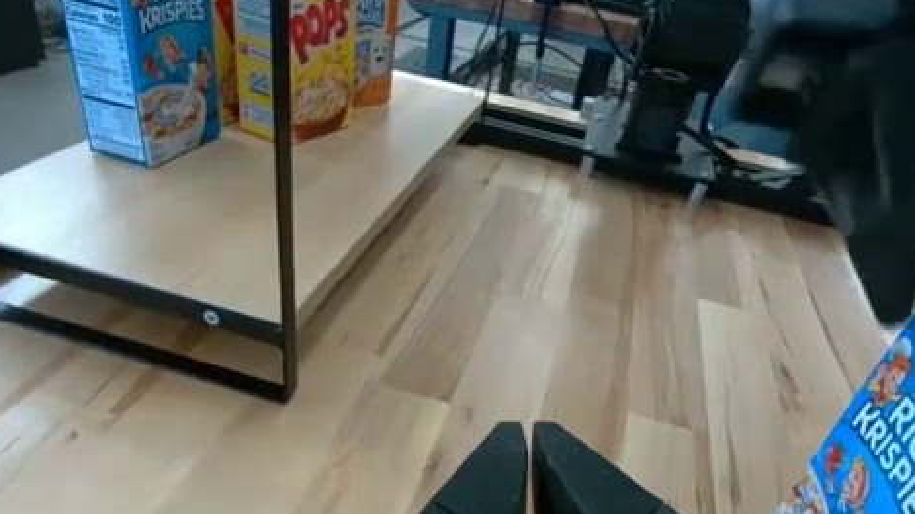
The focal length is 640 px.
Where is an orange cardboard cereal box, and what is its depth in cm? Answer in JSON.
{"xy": [370, 57], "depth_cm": 49.7}
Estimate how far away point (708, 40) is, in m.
0.519
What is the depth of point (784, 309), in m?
0.450
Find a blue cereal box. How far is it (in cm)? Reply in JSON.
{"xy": [141, 26], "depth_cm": 33.2}
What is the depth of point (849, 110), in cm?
20.5
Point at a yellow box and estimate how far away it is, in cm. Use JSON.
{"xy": [331, 47], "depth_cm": 42.7}
